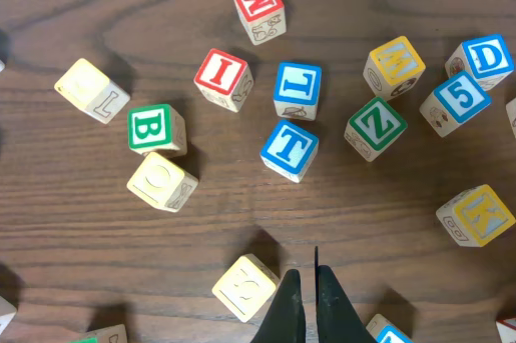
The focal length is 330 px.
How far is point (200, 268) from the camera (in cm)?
23.4
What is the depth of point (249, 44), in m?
0.267
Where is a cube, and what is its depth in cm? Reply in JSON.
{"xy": [394, 70], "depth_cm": 22.7}
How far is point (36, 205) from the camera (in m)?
0.246
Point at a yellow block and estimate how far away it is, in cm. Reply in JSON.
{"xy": [244, 288], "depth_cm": 20.1}
